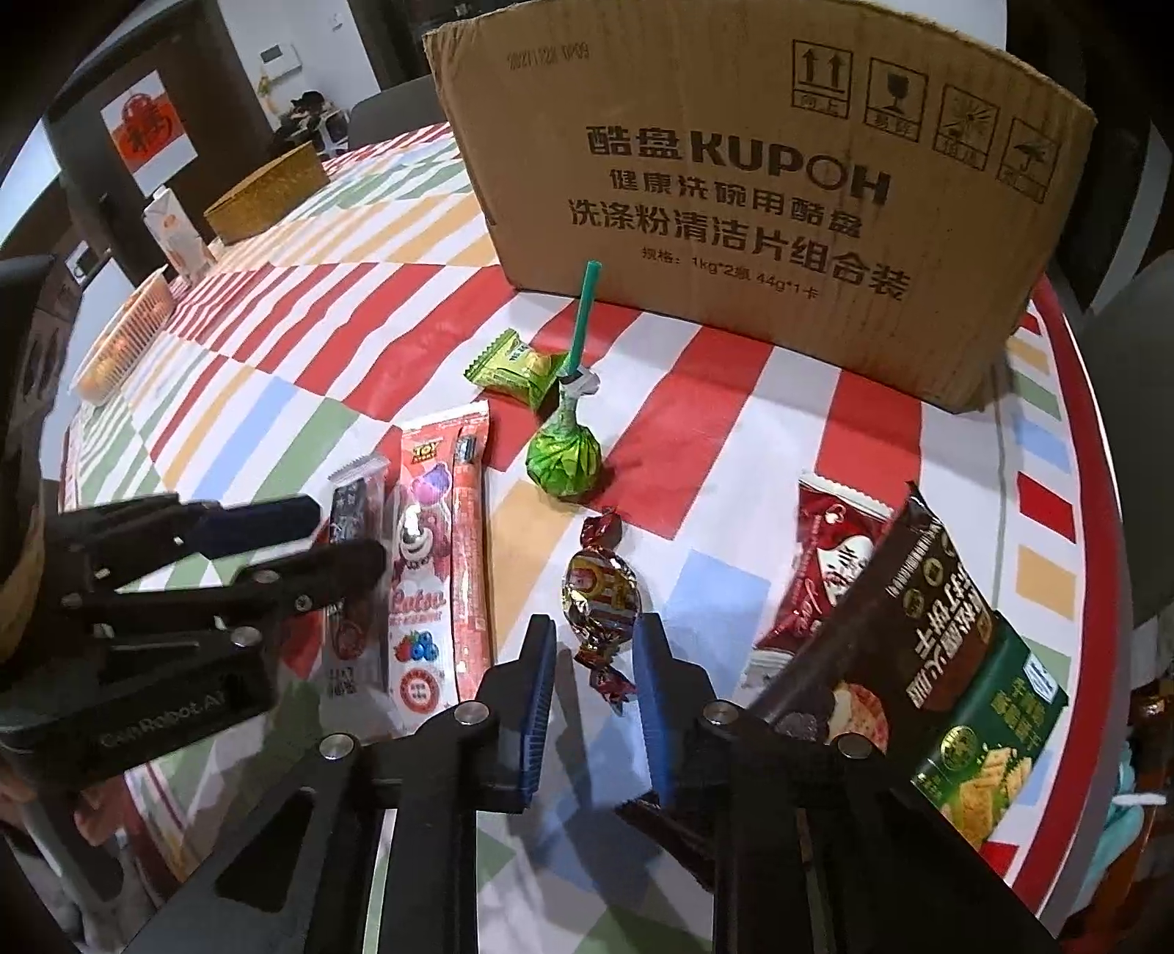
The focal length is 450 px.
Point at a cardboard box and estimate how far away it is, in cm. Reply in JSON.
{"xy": [770, 191], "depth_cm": 11.2}
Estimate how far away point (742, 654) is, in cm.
12.3
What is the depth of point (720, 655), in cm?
12.4
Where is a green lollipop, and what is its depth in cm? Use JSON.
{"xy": [563, 459], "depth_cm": 14.1}
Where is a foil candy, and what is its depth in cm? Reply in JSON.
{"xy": [602, 597], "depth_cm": 12.3}
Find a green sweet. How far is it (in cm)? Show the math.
Position in the image: (517, 367)
Edges: (502, 395), (525, 343)
Size in the image = √((525 - 502)² + (395 - 343)²) = 57 px
Actual size ≈ 2.3 cm
Depth = focal length · actual size / size in the image = 450 · 2.3 / 57 = 18.2 cm
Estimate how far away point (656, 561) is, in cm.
14.1
